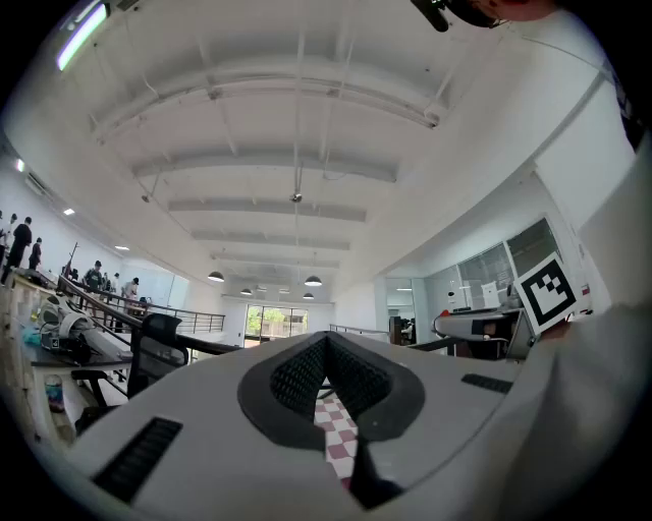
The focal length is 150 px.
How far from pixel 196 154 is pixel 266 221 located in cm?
259.9

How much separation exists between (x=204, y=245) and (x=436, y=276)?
860.0cm

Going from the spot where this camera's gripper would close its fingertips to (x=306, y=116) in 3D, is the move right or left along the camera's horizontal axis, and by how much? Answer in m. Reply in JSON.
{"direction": "left", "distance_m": 0.296}

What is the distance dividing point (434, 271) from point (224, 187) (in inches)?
240.20

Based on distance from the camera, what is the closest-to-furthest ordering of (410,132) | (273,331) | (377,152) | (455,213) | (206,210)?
(455,213) < (410,132) < (377,152) < (206,210) < (273,331)

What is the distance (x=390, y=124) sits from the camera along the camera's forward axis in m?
1.83

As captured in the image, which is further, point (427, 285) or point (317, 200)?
point (427, 285)

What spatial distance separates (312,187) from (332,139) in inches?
48.37

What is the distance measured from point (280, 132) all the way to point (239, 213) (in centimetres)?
258.8

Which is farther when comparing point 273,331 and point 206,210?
point 273,331

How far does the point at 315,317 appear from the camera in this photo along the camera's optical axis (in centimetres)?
744.2

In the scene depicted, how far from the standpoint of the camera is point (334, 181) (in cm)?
308.6

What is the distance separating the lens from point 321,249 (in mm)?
5699

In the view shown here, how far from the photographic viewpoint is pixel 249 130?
1.96 m

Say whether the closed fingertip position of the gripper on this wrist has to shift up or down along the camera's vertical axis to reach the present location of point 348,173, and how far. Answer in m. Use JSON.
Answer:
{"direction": "up", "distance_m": 1.599}

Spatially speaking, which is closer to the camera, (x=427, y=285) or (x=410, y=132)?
(x=410, y=132)

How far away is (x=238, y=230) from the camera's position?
193.82 inches

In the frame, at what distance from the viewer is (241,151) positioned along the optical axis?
2301 millimetres

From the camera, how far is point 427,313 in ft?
13.37

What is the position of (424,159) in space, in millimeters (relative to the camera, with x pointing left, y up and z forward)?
(-1590, 1597, 1968)

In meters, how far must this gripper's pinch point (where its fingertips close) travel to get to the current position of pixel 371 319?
4.45

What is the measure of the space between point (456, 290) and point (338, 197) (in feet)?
12.66

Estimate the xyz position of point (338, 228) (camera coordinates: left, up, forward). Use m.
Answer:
(-0.418, 0.933, 4.707)

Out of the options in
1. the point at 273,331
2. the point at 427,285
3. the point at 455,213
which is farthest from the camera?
the point at 273,331

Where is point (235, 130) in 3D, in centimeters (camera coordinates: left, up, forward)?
(149.5, 214.4, 191.7)

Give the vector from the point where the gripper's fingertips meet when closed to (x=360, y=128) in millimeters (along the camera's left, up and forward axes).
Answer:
(-538, 2091, 1851)

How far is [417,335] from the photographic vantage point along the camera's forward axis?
12.659 feet
